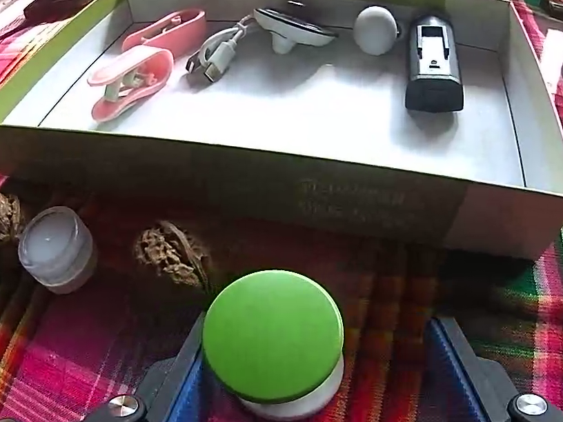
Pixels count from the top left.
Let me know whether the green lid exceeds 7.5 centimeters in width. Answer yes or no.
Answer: no
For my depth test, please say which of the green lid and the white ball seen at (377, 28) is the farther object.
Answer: the white ball
